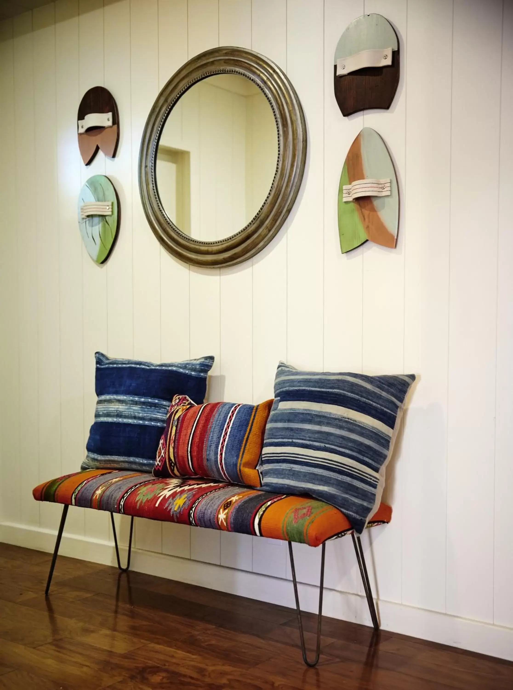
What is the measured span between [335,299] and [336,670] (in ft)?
4.12

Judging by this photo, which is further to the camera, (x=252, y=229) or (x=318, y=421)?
(x=252, y=229)

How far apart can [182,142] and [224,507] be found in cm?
160

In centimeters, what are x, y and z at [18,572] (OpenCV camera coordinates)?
(-107, 101, 319)

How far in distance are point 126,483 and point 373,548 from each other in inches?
36.2

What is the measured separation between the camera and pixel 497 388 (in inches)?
89.7

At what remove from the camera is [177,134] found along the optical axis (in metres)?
3.07

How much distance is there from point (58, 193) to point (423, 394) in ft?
6.91

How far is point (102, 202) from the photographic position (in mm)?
3305

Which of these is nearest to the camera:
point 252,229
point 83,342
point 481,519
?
point 481,519

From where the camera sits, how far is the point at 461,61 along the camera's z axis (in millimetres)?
2336

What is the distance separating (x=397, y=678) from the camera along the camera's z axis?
2.08m

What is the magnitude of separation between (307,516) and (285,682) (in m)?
0.47

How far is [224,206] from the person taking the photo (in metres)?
2.92

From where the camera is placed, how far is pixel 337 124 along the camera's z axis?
2.63m

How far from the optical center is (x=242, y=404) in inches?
105

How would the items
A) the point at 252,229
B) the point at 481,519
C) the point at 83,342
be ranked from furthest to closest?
the point at 83,342 → the point at 252,229 → the point at 481,519

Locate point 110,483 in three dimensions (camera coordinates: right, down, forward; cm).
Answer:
(-54, 51, 263)

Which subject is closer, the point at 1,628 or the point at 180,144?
the point at 1,628

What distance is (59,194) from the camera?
3.52 metres

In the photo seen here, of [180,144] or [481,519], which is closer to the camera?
[481,519]

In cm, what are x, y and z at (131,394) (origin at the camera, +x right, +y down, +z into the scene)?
(-51, 20, 288)

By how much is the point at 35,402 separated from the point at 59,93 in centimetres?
154
